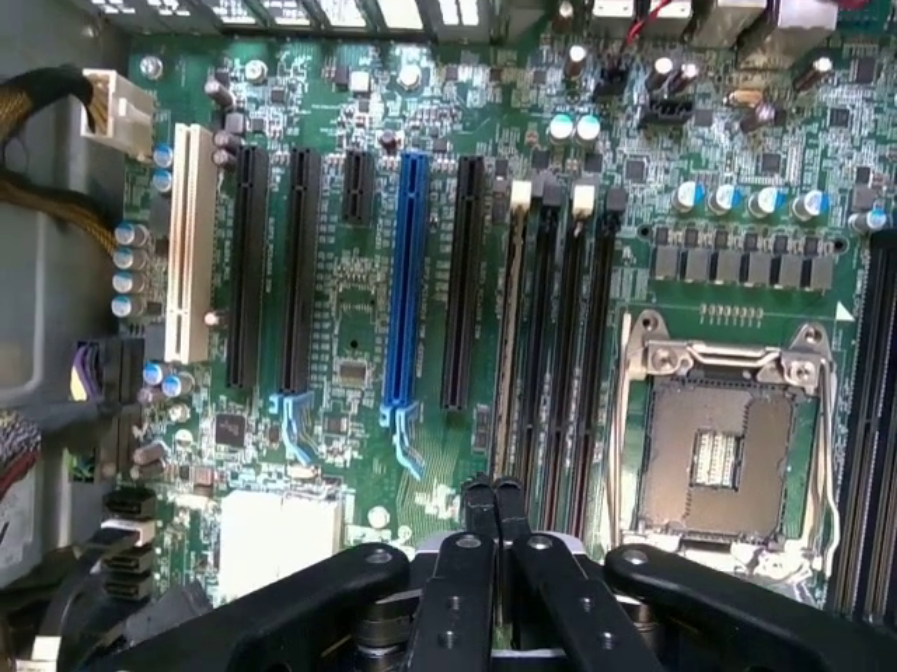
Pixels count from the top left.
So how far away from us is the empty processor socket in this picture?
7.7 inches
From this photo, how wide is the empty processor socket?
1.8 inches
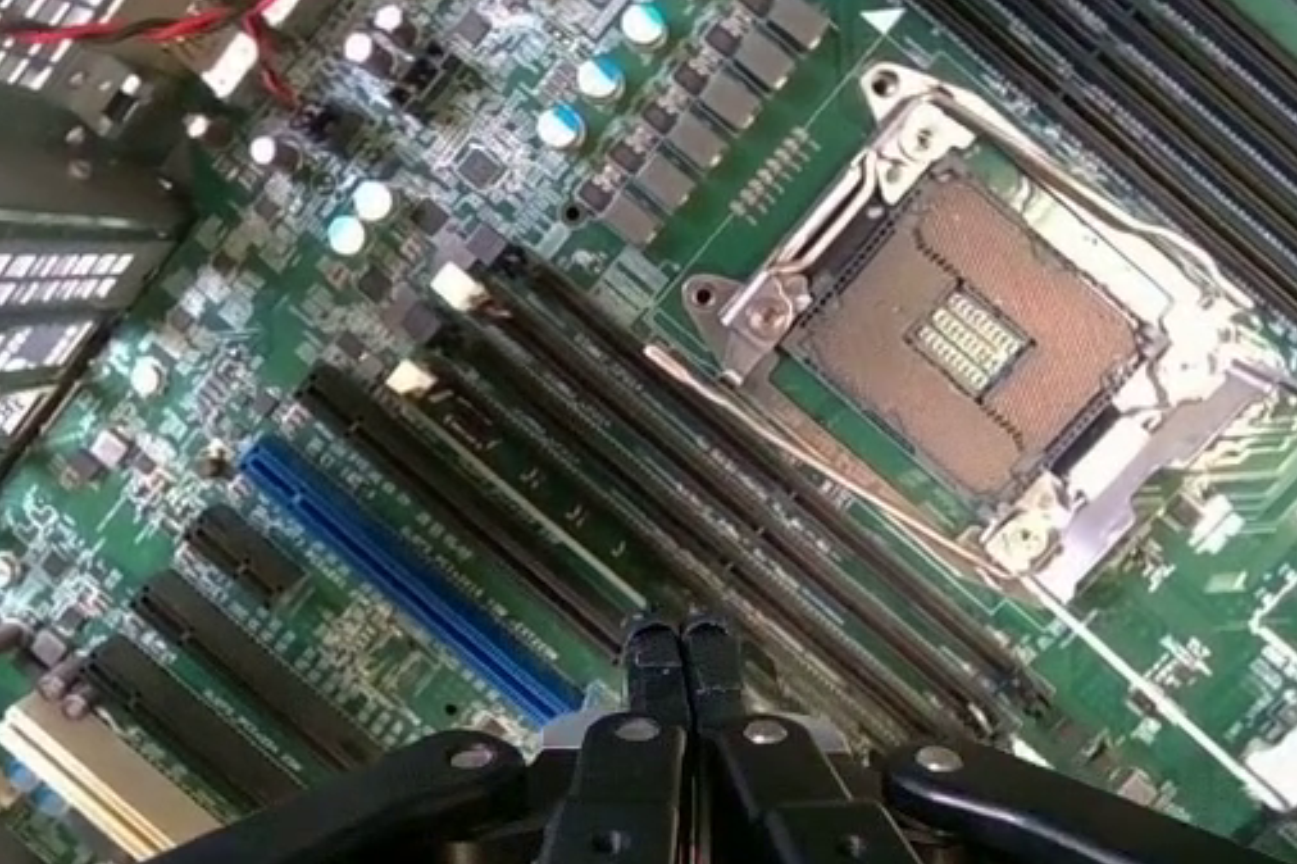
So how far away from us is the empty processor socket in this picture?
8.1 inches
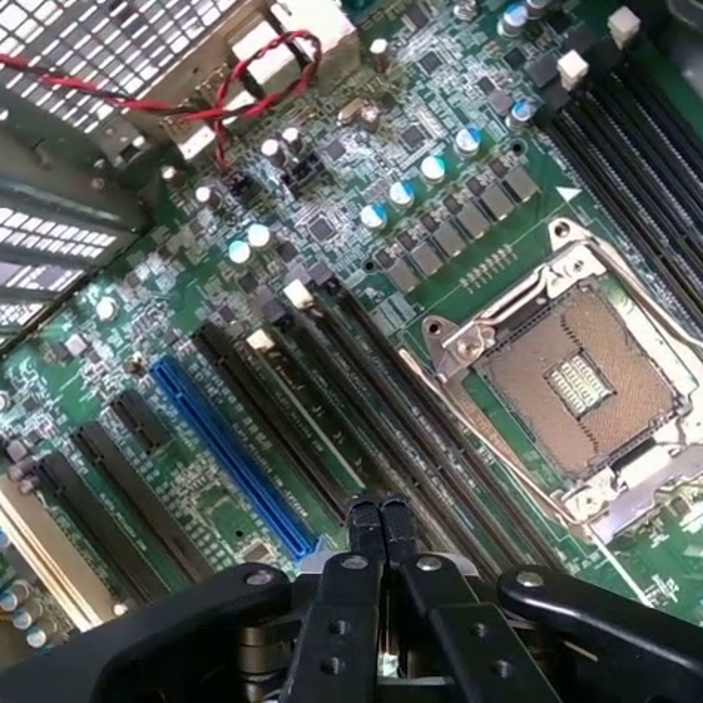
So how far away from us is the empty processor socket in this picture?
8.2 inches
